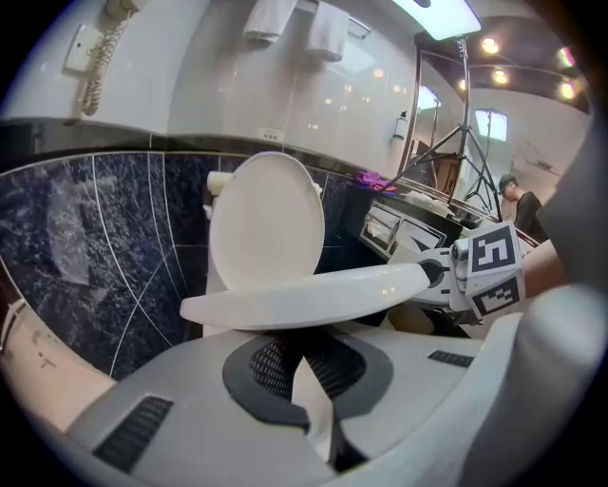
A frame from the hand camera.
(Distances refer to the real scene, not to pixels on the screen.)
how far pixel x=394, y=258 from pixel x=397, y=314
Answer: Around 44 centimetres.
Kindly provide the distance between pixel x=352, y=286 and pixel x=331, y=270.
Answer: About 93 centimetres, straight-line.
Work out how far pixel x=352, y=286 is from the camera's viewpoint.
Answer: Somewhere near 6 centimetres.
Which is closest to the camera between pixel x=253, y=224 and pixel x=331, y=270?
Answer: Pixel x=253, y=224 is the nearer one.
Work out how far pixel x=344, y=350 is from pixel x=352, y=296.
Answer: It's about 3 centimetres.
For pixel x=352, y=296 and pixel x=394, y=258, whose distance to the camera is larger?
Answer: Probably pixel x=394, y=258.
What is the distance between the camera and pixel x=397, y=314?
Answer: Roughly 65 centimetres from the viewpoint.
